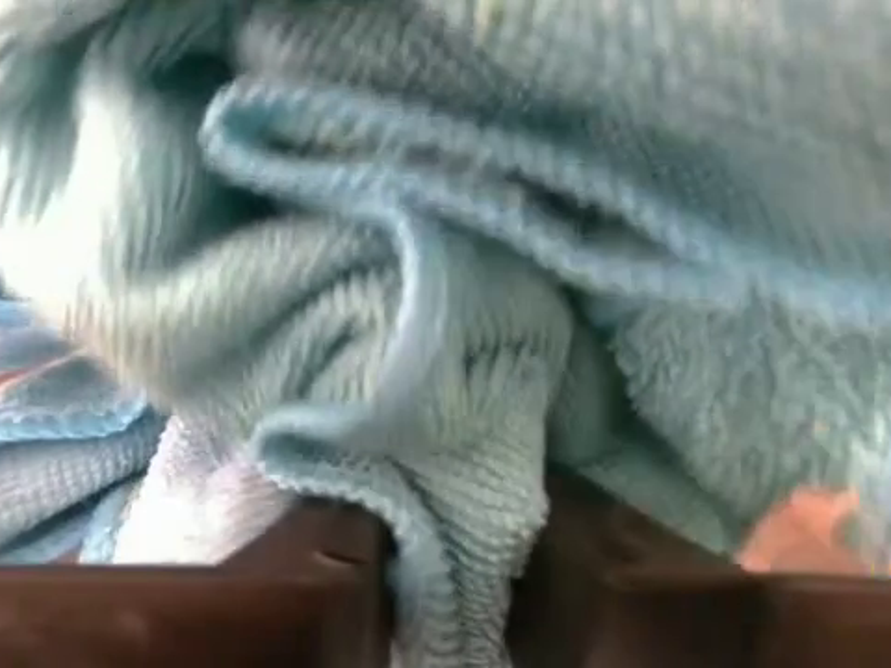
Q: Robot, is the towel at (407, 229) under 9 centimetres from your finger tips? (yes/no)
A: Yes.
